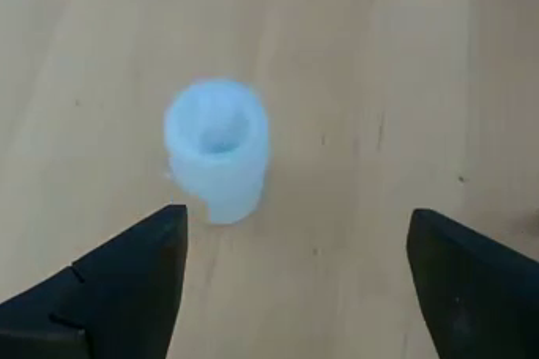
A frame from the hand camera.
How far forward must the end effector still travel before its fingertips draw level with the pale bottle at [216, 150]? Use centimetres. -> 5.2cm
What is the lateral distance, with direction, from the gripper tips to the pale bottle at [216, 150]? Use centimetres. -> 2.2cm to the left
